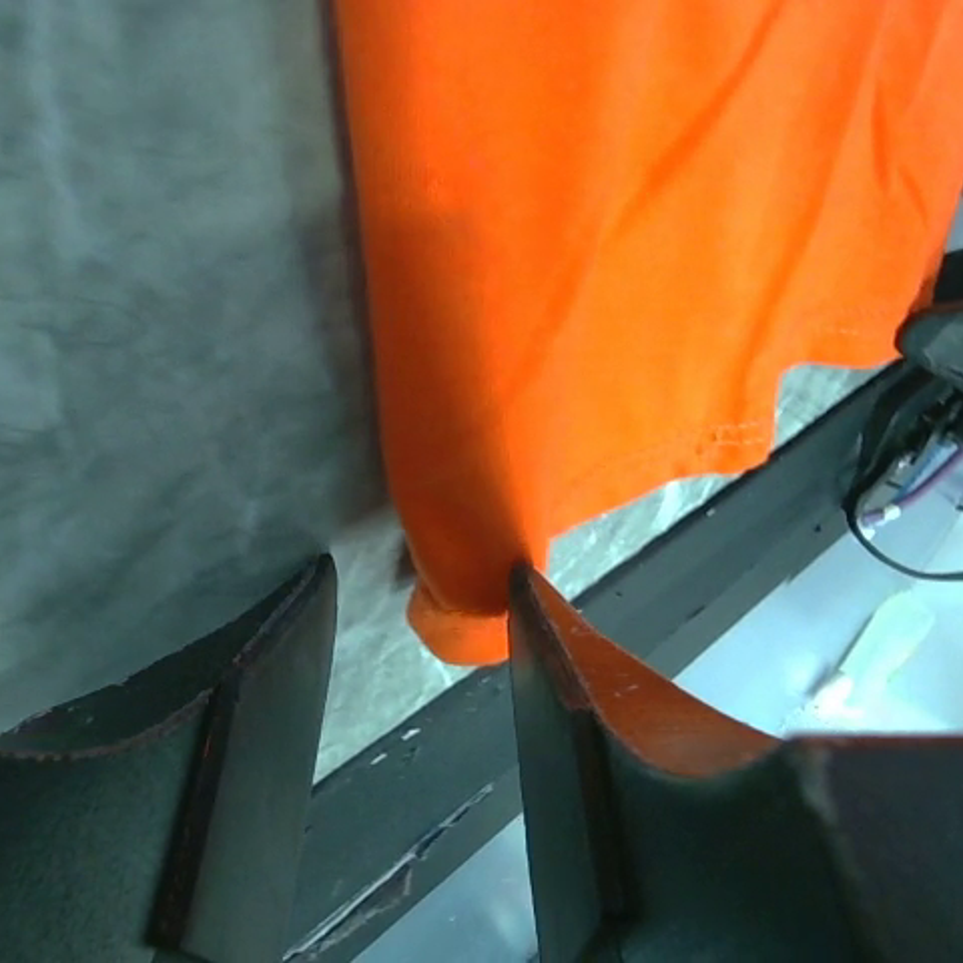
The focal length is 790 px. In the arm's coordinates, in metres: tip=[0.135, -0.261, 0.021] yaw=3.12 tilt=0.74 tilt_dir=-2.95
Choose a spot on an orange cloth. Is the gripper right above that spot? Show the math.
Orange cloth: pixel (638, 205)
Where the gripper would land: (405, 567)
Gap right in the picture ≈ 0.061 m
Gap up in the picture ≈ 0.054 m
Picture right, in the arm's axes = (cos(yaw), sin(yaw)) = (cos(3.12), sin(3.12)) = (-1.000, 0.022)
Picture up, in the arm's axes = (-sin(yaw), cos(yaw)) = (-0.022, -1.000)
Move = gap right * picture right + gap up * picture up = 0.061 * (-1.000, 0.022) + 0.054 * (-0.022, -1.000) = (-0.062, -0.053) m
New position = tip + move = (0.135, -0.261) + (-0.062, -0.053) = (0.073, -0.314) m
Distance to move = sqrt((-0.062)^2 + (-0.053)^2) = 0.082 m
Lined up (within 0.02 m)? 0.082 >= 0.02, so no
